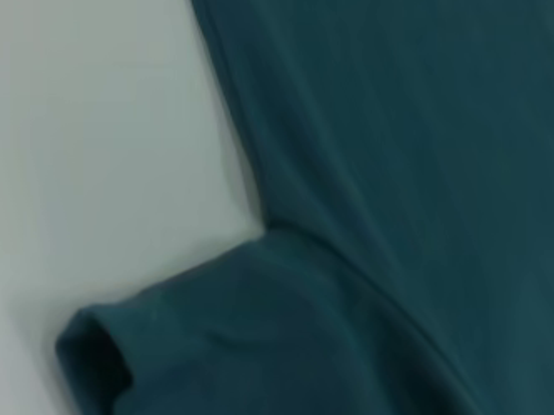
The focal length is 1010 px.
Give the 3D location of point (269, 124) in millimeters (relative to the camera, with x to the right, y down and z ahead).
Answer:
(-2, -24, 299)

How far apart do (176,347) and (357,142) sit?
109 millimetres

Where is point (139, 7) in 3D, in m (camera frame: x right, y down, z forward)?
(-0.040, -0.059, 0.299)

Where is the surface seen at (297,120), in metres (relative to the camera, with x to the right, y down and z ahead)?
(0.006, -0.026, 0.305)

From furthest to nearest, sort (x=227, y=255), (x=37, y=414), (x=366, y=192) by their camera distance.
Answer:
(x=366, y=192) > (x=227, y=255) > (x=37, y=414)

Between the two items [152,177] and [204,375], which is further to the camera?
[152,177]

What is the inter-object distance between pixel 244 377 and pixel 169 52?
0.10m

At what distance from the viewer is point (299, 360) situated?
0.25 m

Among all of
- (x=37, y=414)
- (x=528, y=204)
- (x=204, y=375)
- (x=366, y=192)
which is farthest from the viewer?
(x=528, y=204)

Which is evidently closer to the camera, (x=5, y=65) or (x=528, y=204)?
(x=5, y=65)

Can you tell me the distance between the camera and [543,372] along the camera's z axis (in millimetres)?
296

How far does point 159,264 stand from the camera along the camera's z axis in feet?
0.80

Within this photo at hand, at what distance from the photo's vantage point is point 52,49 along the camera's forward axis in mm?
268

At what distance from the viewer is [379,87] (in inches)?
13.37

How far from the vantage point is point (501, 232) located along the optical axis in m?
0.33

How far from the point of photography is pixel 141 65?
284mm

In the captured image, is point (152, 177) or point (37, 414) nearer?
point (37, 414)

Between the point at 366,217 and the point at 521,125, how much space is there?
0.346ft

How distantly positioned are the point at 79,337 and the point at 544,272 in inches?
6.54

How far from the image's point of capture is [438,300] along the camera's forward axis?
0.947 feet

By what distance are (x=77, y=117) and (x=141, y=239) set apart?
0.124 ft

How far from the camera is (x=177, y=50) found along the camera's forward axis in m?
0.30

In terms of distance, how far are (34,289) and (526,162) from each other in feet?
0.66
